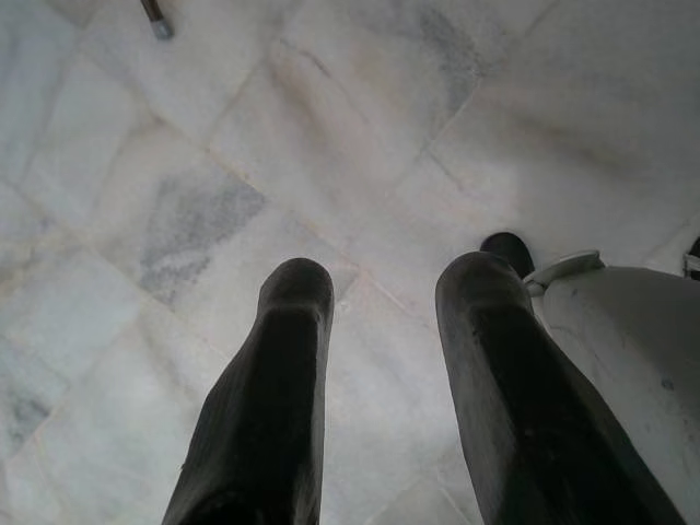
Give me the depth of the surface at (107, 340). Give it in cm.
70.7 centimetres.
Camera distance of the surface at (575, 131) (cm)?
55.2 centimetres.
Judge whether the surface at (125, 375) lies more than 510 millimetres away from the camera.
Yep.
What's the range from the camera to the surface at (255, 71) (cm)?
61.4 centimetres.
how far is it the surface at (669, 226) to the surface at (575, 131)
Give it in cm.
16.3 centimetres.
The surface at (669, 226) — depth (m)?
0.546 metres.
